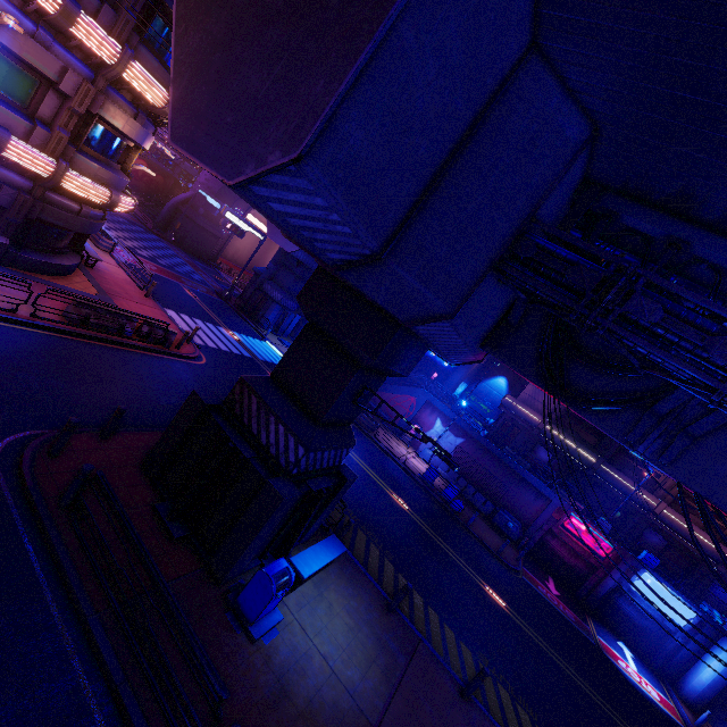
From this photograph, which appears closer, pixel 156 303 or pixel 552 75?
pixel 552 75

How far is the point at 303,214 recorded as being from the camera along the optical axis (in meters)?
5.61

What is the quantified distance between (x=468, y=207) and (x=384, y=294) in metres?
2.34

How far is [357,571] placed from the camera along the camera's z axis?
12.1m

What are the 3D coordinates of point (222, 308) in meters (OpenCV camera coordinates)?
(-12.42, -4.84, 31.92)

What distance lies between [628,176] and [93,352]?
678 inches

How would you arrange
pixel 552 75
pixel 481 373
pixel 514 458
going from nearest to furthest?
1. pixel 552 75
2. pixel 514 458
3. pixel 481 373

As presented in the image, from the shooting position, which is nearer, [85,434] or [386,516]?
[85,434]

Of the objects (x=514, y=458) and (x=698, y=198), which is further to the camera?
(x=514, y=458)

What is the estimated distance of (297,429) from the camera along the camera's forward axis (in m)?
9.10

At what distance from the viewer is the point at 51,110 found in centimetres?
1319

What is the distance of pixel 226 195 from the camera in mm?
45031

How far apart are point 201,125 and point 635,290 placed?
25.2ft

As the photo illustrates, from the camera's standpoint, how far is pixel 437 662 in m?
10.9

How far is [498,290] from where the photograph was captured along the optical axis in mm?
9070

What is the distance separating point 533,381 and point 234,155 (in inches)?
369

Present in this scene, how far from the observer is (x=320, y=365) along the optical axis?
961 centimetres

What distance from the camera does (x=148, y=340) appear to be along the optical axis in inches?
662

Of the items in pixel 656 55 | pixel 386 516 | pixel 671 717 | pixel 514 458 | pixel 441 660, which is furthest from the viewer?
pixel 514 458

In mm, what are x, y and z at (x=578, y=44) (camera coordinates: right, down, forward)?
(3553, -5259, 6000)

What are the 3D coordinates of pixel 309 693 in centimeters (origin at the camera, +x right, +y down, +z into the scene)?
(-114, 695, 765)

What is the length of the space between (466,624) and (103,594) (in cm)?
1274

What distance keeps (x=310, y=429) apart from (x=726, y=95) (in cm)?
947
